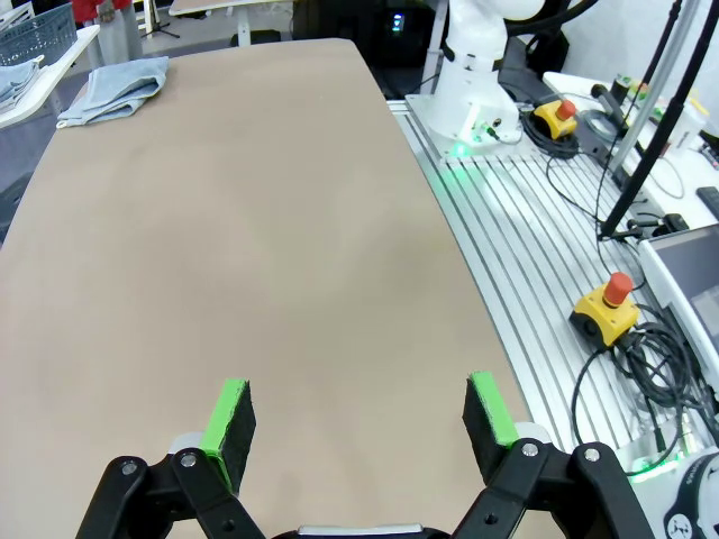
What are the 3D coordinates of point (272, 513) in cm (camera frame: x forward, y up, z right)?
(27.5, -18.3, -6.6)

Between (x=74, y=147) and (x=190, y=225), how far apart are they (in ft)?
1.063

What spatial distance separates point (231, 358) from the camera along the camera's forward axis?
351mm

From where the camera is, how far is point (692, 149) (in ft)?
2.869

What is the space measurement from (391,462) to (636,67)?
8.803ft

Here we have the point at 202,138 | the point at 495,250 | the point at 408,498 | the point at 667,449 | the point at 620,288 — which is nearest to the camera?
the point at 408,498

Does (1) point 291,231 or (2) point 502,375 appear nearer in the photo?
(2) point 502,375

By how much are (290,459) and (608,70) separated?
2896 mm

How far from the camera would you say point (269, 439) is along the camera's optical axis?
1.020ft

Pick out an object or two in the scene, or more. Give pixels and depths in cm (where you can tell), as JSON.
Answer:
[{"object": "mesh basket", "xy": [39, 34]}, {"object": "folded light blue towel", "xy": [112, 87], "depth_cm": 60.5}]

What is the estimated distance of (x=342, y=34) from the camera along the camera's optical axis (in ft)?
5.176

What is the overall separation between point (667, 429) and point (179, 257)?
68.3 centimetres

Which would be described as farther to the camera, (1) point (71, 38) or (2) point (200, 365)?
(1) point (71, 38)

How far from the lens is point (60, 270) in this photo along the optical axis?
39.1 cm

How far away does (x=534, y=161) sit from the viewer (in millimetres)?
786

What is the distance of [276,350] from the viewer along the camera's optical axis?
1.177ft

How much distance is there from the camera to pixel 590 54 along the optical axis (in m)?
2.181

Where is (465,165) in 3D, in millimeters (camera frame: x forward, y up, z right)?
(753, 217, 210)
